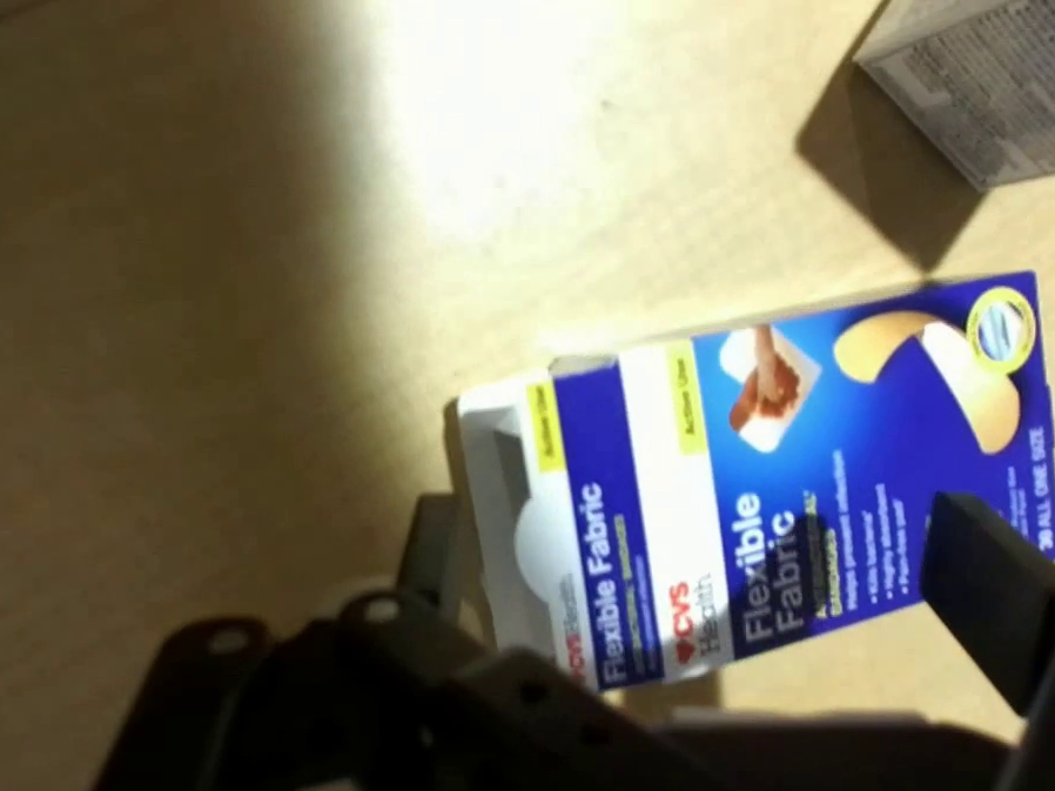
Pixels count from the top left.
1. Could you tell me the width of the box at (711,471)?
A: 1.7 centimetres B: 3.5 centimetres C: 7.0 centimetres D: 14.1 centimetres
C
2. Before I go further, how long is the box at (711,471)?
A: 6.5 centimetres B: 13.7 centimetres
B
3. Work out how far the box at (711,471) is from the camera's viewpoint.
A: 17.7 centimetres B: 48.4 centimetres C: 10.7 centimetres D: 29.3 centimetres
A
